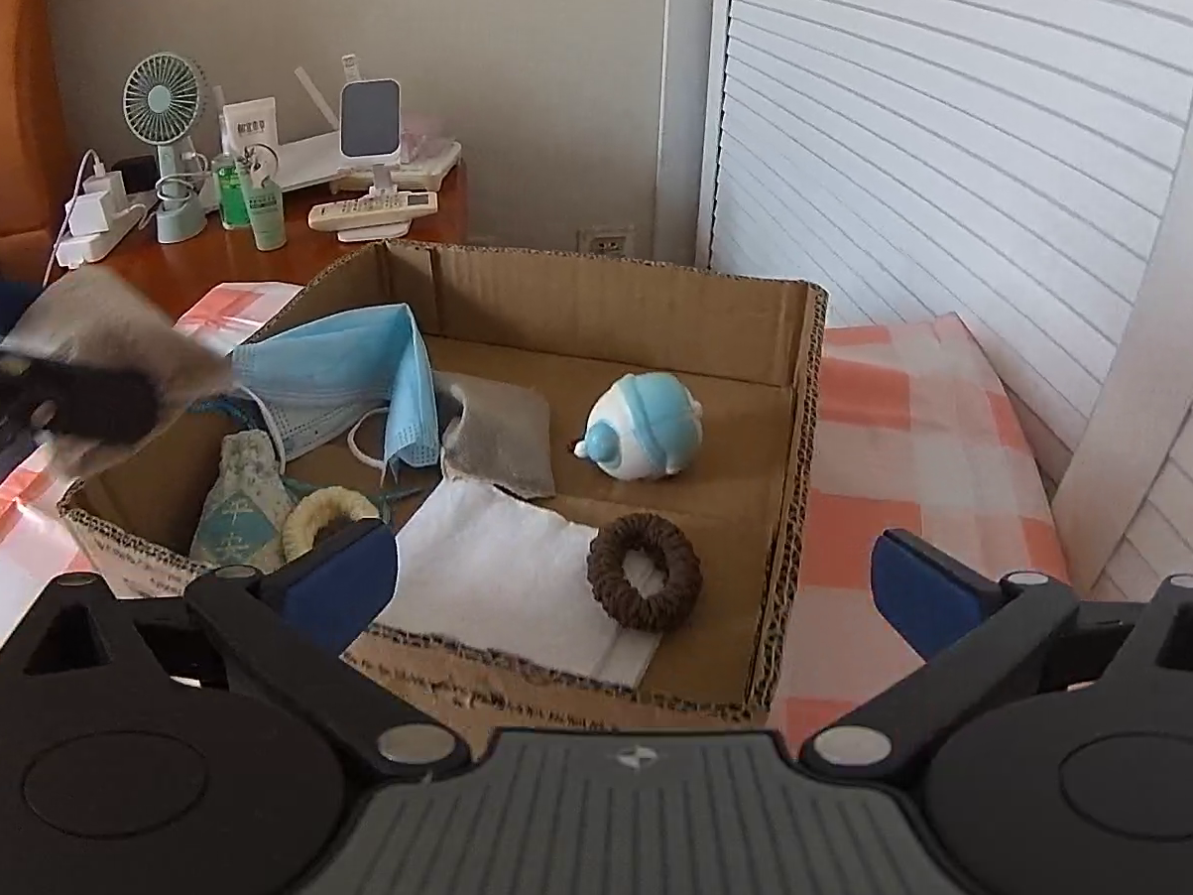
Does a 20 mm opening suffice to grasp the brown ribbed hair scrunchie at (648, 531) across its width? no
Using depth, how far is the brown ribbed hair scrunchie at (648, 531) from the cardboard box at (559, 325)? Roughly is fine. That's roughly 169 mm.
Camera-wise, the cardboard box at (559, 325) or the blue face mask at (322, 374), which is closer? the blue face mask
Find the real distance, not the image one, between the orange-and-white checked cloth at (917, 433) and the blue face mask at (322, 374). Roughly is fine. That's roughly 304 mm.
